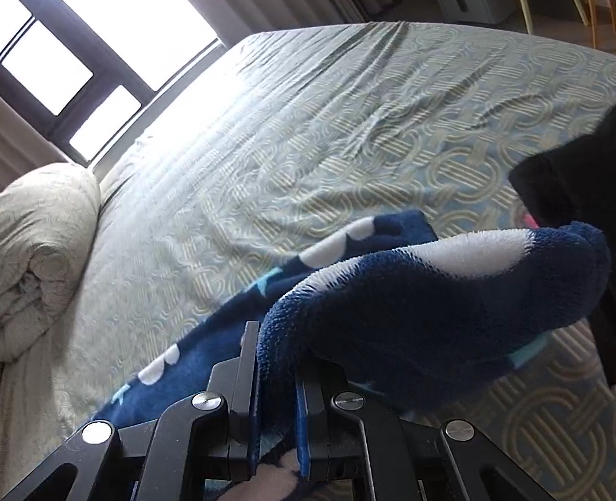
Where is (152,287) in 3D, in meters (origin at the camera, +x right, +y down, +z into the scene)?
(-0.266, 0.065, 0.575)

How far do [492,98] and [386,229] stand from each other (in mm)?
242

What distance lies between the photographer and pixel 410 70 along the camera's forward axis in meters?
0.510

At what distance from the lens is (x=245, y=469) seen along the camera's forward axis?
6.2 cm

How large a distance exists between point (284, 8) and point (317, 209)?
7.141 feet

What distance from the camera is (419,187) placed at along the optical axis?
1.214ft

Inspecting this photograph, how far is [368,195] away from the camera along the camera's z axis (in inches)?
15.82

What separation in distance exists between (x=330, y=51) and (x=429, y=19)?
164.7cm

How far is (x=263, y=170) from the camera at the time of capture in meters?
0.571

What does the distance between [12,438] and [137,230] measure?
0.695 meters

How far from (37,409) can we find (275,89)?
0.945 metres

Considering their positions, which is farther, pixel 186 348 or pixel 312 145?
pixel 312 145

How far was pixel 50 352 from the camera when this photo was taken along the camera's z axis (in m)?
0.714

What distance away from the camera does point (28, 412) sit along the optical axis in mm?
631

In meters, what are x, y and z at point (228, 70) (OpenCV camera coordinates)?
(-0.270, -0.627, 1.122)

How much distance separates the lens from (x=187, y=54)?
6.756 feet

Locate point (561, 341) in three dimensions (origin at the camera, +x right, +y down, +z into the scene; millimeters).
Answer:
(185, 67, 208)

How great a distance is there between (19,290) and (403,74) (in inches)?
41.02

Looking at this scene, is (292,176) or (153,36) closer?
(292,176)

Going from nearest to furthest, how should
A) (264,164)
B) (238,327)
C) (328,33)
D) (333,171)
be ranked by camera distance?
(238,327) → (333,171) → (264,164) → (328,33)

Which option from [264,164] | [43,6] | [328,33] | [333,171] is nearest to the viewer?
[333,171]

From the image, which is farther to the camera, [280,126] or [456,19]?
[456,19]

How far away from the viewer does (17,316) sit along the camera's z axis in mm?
784
